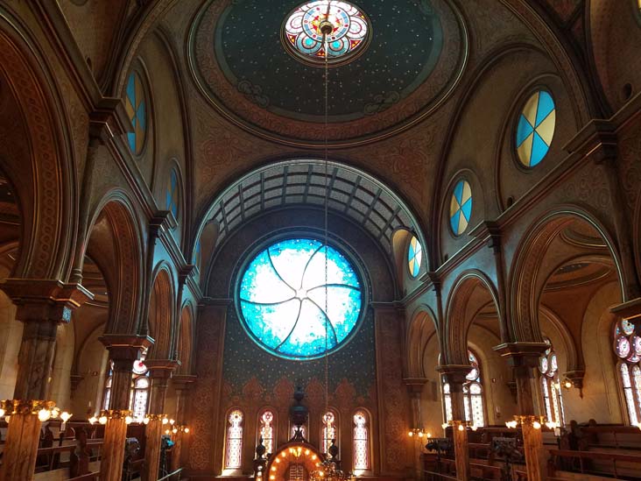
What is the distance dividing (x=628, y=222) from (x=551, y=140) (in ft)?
11.5

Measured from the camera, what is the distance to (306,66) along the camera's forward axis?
17016 millimetres

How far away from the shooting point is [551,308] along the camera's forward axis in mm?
21203

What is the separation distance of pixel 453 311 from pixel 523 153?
6.05 m

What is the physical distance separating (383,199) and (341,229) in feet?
11.8

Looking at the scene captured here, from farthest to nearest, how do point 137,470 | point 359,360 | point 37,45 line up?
point 359,360, point 137,470, point 37,45

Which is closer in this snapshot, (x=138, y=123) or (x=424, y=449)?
(x=138, y=123)

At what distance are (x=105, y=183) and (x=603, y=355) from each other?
18970 mm

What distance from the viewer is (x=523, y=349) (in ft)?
41.3

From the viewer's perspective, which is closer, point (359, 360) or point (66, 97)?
point (66, 97)

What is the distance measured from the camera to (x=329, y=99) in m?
18.0

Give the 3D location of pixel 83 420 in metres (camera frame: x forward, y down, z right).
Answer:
(22.19, 7.67, -10.08)

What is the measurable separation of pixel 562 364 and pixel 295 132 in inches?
568

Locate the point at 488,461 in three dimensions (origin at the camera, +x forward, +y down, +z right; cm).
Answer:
(1589, 672, 511)

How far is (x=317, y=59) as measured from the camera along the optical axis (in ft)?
55.5

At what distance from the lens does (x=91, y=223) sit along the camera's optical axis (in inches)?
351

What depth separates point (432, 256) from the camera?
18641 millimetres

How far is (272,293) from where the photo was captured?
23734 millimetres

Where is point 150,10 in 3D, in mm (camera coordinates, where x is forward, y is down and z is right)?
(9961, -4381, -3252)

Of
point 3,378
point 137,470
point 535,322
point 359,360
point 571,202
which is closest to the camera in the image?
point 571,202

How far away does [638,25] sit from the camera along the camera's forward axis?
30.7 ft

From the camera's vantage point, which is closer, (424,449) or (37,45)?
(37,45)

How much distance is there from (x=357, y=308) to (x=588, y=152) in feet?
49.1
